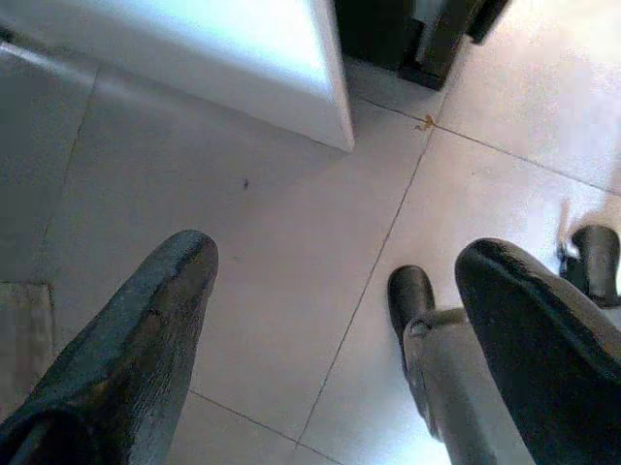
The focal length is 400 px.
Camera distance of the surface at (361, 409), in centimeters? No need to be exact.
about 64 cm
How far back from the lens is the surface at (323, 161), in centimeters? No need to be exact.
about 64 cm
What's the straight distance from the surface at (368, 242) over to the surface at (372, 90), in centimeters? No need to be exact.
about 24 cm
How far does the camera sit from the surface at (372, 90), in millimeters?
about 623 mm
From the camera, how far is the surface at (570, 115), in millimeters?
about 592 mm
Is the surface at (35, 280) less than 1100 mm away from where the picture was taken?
yes
